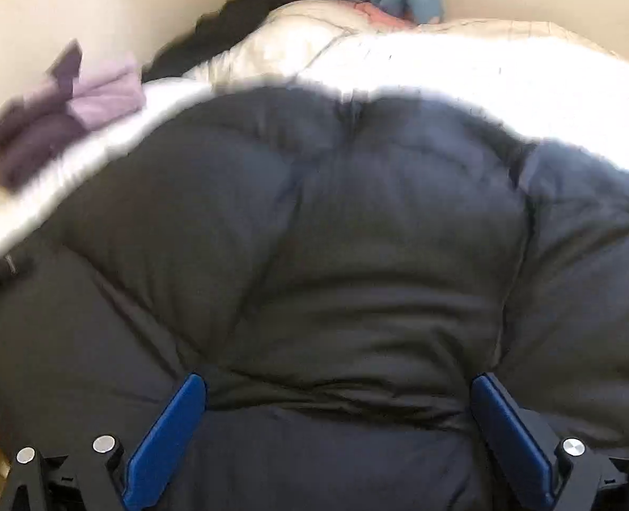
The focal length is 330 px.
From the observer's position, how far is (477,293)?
0.111 metres

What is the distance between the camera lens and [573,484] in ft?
0.126

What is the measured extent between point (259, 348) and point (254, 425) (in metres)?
0.028

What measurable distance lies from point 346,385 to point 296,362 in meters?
0.019

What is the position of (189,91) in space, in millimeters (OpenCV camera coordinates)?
(-265, -348, 590)

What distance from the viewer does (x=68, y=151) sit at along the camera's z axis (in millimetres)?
424

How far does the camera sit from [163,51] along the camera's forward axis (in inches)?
28.42

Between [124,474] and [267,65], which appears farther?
[267,65]

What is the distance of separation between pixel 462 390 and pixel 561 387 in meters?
0.036

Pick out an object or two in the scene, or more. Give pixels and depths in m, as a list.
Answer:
- black puffer jacket [362,257]: 0.121 m

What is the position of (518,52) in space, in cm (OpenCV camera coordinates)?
(42.4, -45.5, 49.9)

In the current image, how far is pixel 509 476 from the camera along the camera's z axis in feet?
0.203

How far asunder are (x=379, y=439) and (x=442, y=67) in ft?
2.266

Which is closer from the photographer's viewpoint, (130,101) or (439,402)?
(439,402)

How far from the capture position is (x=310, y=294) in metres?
0.119

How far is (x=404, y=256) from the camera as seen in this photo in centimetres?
11.9

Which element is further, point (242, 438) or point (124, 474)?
point (242, 438)

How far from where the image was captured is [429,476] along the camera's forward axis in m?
0.078
